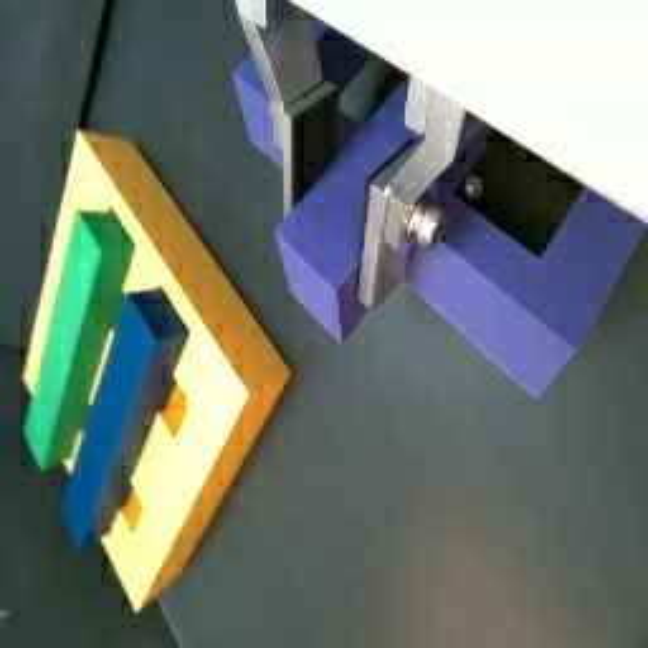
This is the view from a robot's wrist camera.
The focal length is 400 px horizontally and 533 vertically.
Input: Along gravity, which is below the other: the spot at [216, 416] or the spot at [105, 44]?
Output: The spot at [105, 44] is lower.
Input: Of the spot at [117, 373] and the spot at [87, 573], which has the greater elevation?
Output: The spot at [117, 373] is higher.
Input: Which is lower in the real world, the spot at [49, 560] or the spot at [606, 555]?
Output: The spot at [606, 555] is lower.
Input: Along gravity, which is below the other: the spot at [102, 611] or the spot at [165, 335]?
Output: The spot at [102, 611] is lower.
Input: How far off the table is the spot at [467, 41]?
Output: It's 17.2 centimeters up.
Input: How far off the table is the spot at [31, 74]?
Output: It's 4.3 centimeters up.
